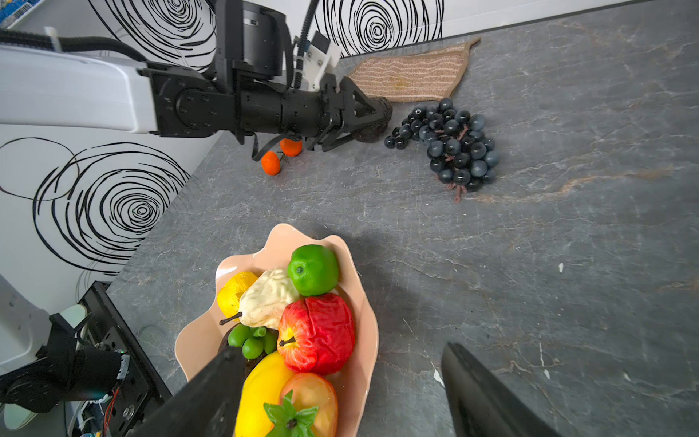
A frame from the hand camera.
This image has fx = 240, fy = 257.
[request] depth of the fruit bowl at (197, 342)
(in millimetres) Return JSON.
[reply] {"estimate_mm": 300}
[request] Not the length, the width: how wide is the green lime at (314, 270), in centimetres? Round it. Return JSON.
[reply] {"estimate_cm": 5}
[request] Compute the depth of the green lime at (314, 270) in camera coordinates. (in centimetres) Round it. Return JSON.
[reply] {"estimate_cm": 23}
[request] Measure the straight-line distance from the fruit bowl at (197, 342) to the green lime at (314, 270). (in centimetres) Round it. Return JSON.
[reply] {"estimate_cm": 19}
